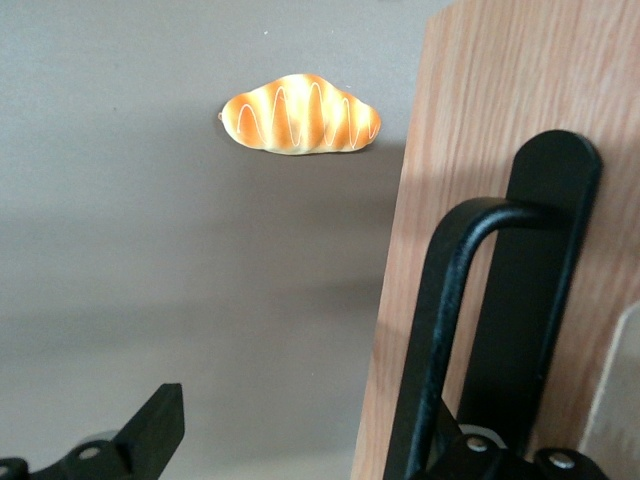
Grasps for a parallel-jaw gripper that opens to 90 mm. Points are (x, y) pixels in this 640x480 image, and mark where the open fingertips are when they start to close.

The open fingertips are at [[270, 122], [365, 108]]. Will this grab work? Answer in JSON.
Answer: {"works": false, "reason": "too_narrow"}

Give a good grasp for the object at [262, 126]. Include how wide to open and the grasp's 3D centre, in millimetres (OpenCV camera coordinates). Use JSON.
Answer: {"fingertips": [[300, 63], [304, 166]], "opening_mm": 83, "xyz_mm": [-18, -110, 330]}

